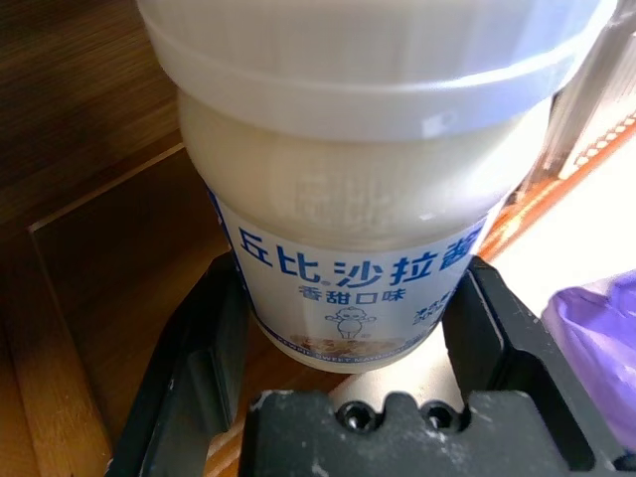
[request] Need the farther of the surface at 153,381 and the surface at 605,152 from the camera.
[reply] the surface at 605,152
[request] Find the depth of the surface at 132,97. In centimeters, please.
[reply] roughly 20.7 cm
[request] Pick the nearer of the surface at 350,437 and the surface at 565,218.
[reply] the surface at 350,437
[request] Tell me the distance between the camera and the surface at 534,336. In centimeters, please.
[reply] roughly 6.9 cm
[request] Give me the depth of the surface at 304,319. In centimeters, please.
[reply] roughly 7.6 cm
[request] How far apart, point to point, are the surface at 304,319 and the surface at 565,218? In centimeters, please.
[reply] roughly 12.5 cm
